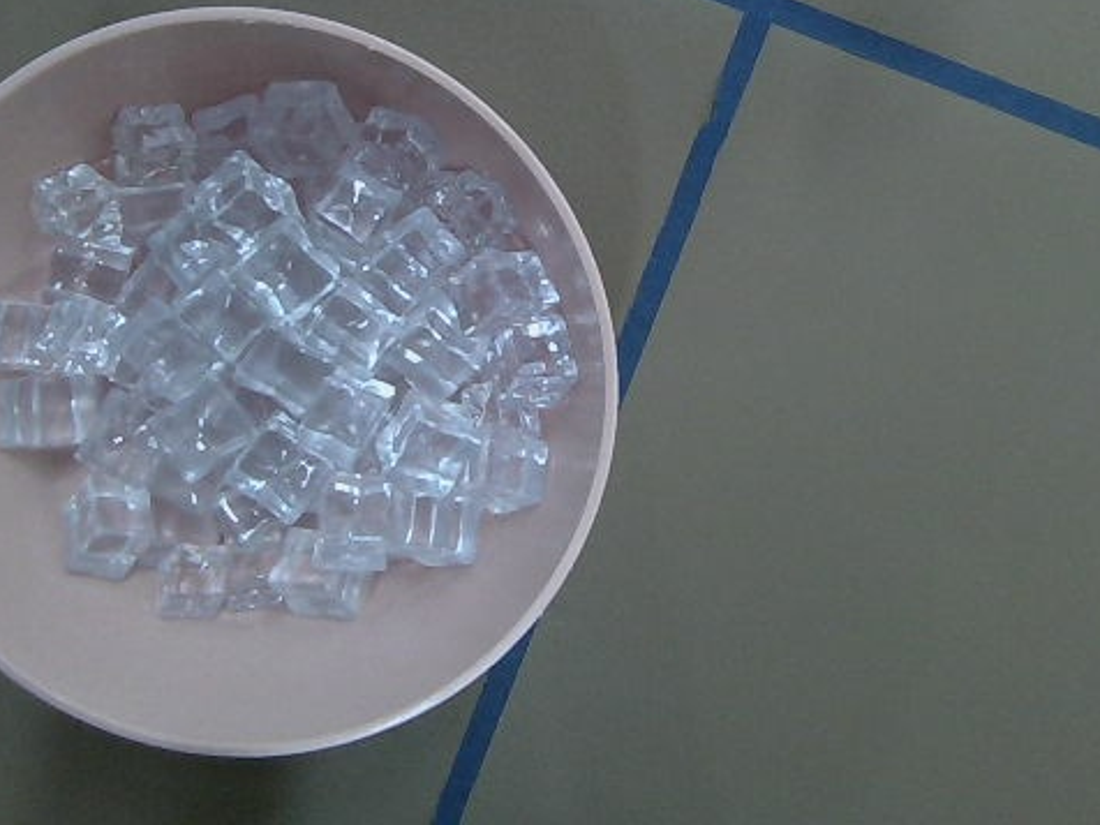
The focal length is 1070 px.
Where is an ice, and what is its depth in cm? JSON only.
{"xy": [40, 410], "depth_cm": 32.9}
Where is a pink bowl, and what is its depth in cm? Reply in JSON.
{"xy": [250, 685], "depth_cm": 32.2}
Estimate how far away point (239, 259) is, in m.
0.323
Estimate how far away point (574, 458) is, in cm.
31.5
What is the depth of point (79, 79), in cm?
29.1
